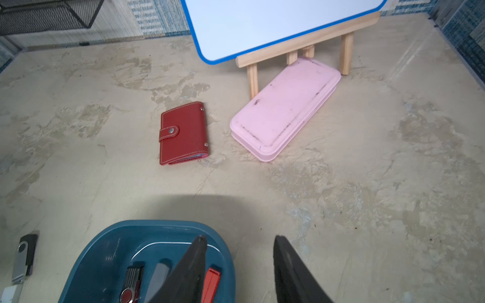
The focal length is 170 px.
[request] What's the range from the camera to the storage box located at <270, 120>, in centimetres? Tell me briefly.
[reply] Looks like 26 cm.
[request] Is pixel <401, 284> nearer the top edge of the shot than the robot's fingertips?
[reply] No.
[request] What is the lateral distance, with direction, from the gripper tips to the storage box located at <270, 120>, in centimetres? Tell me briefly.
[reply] Should be 5 cm to the right.
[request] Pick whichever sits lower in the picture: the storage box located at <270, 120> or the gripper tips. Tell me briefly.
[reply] The gripper tips are lower in the picture.
